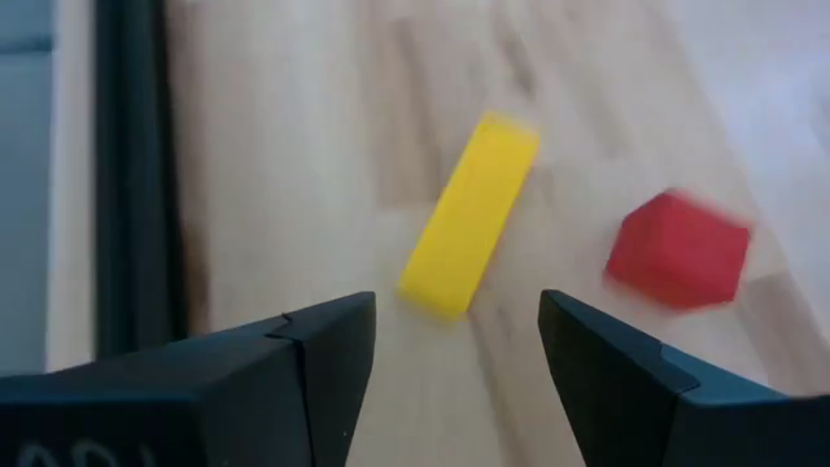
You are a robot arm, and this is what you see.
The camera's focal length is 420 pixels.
If I add a logo on one half, which half keeps it off the red cube @ (678, 249), right or left?
=> left
If the red cube @ (678, 249) and the yellow bar were packed in a box in reverse order from how the photo shows them, which side would the red cube @ (678, 249) be on, right or left?
=> left
